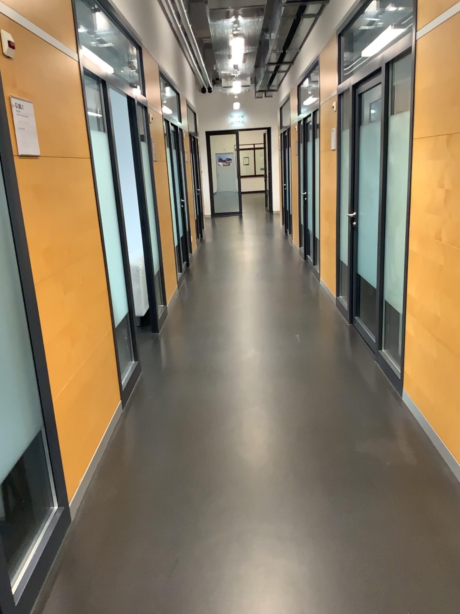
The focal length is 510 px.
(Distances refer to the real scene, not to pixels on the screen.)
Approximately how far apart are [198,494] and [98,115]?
2.24 m

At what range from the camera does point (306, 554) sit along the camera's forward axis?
6.59 feet

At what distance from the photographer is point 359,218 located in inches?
161

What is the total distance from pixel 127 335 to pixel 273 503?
6.29ft

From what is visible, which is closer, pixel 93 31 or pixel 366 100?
pixel 93 31

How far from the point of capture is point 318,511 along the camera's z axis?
7.38 ft

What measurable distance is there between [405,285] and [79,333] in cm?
180

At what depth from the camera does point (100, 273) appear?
3.02m

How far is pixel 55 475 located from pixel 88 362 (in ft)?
2.22

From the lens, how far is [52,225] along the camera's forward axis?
223 centimetres

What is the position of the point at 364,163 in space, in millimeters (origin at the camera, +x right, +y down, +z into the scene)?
(1069, -1083, 4016)

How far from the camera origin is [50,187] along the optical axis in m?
2.21

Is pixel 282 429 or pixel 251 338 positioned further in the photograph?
pixel 251 338

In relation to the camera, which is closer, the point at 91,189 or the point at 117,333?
the point at 91,189

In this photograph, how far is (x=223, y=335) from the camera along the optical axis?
4.59 metres

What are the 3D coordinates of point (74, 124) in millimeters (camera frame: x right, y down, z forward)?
(-772, -875, 2533)

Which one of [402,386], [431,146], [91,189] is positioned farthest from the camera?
[402,386]

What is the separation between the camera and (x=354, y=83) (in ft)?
13.8

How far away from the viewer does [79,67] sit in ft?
8.93

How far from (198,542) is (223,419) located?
3.44 ft

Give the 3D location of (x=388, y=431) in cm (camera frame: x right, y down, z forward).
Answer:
(89, 74, 285)

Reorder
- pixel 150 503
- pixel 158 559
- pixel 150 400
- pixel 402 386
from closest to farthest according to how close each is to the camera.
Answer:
pixel 158 559 → pixel 150 503 → pixel 402 386 → pixel 150 400

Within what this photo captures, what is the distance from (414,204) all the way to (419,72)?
0.65 m
